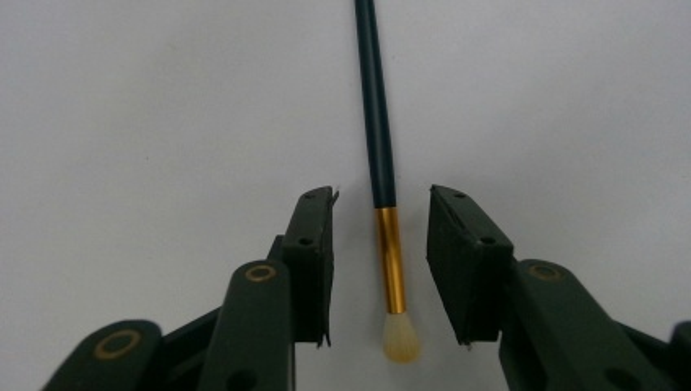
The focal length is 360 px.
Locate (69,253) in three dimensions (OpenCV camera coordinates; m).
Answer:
(-0.107, 0.022, 0.136)

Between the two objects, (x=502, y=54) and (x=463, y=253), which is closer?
(x=463, y=253)

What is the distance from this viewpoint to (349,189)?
124 millimetres

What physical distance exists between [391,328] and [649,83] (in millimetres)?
116

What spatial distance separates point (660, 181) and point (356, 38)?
111 mm

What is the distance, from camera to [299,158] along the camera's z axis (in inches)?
4.94

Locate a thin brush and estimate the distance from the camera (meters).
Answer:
[377, 121], 0.119 meters

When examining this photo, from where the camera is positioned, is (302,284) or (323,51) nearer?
(302,284)

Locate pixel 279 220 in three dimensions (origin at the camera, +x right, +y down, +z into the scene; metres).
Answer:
(-0.024, 0.009, 0.127)

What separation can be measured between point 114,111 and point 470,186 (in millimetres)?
132

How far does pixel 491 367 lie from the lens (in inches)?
4.77

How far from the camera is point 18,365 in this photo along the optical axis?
0.457 ft

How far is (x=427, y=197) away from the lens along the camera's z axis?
121 mm

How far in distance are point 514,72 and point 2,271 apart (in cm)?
20.5

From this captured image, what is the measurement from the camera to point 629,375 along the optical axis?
0.05 meters

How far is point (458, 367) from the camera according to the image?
0.401 feet

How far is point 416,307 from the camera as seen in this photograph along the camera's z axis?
0.12 m
